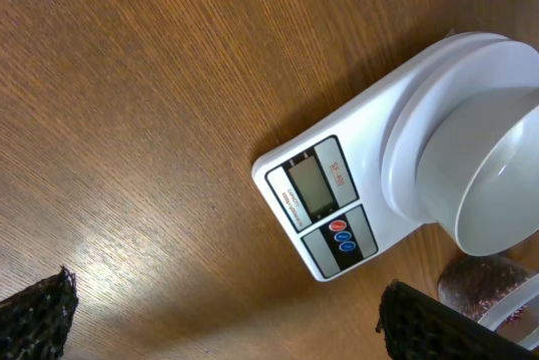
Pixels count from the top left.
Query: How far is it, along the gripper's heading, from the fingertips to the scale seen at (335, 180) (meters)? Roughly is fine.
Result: 0.14
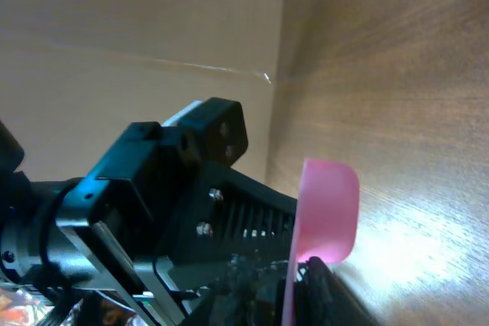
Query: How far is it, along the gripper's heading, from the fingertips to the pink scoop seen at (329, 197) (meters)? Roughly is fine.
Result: 0.02
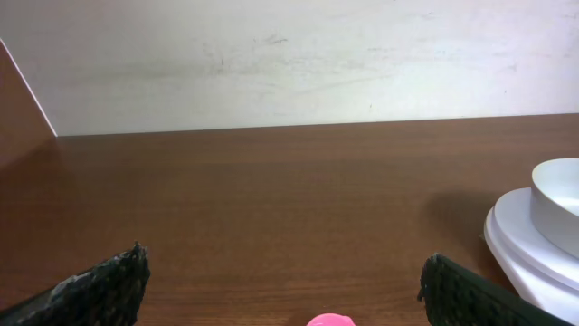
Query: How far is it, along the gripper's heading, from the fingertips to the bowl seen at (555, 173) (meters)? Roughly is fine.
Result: 0.19
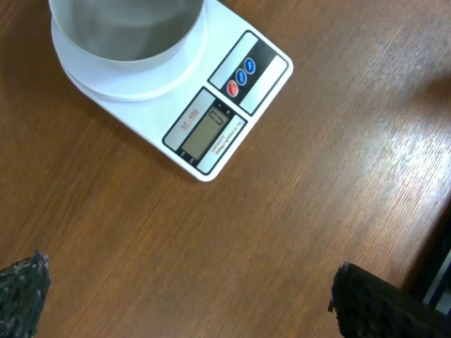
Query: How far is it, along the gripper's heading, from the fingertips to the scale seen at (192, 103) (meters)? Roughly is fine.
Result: 0.22
